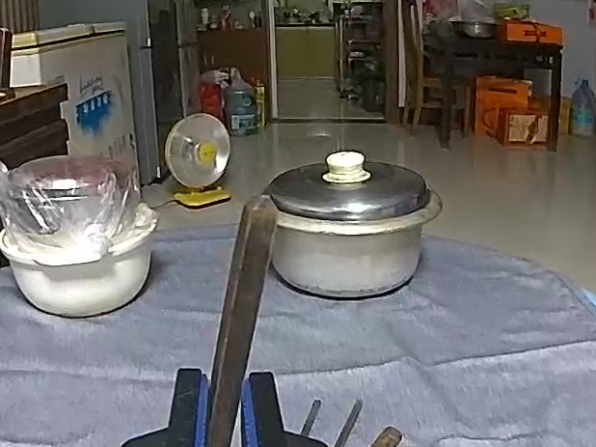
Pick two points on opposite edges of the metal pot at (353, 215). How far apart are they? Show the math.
Actual span ~ 16.1 cm
Opposite edges: (349, 152), (361, 296)
Span in the image = sqrt((361 - 349)**2 + (296 - 152)**2) = 144 px
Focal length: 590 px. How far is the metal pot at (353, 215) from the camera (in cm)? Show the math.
Distance = focal length * actual span / span in the image = 590 * 16.1 / 144 = 66.0 cm
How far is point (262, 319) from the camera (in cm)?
61.7
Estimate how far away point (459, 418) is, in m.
0.43
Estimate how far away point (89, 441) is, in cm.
44.3
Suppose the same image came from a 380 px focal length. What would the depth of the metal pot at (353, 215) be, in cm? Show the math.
Distance = focal length * actual span / span in the image = 380 * 16.1 / 144 = 42.5 cm
